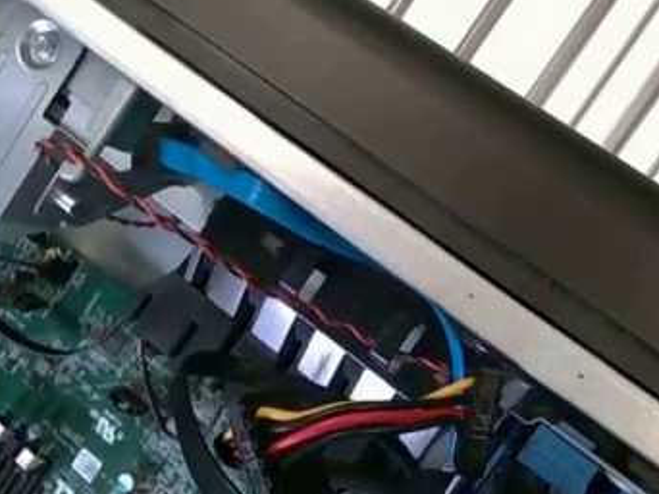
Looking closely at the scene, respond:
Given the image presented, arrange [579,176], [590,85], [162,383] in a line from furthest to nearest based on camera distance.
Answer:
[162,383] > [590,85] > [579,176]

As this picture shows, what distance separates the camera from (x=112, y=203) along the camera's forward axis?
0.225m

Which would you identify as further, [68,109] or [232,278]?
[68,109]

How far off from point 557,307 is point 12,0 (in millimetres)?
244

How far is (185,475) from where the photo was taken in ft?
1.141

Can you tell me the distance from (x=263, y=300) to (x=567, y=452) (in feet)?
0.399

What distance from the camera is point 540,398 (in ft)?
0.562

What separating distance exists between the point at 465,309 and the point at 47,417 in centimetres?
27.9

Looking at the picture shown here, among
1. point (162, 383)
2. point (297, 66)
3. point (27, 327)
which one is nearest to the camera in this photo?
point (297, 66)

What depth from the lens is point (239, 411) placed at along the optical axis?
0.490 feet

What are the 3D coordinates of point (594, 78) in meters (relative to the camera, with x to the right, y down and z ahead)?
(0.117, -0.075, 0.328)

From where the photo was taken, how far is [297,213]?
7.33 inches

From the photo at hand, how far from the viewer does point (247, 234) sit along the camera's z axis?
0.840 feet

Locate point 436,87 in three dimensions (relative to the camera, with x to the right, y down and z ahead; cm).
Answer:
(2.4, -3.5, 16.8)

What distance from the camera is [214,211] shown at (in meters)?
0.261

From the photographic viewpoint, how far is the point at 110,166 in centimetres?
22.9

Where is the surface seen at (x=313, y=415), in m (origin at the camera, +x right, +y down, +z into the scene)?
(-0.003, 0.032, 0.144)

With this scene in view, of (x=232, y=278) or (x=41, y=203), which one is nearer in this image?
(x=41, y=203)

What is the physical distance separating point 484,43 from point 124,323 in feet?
0.693

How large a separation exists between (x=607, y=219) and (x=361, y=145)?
0.185 feet

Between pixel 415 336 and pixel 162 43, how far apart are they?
10.7 cm

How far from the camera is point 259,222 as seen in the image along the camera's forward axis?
254 millimetres

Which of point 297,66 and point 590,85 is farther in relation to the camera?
point 590,85
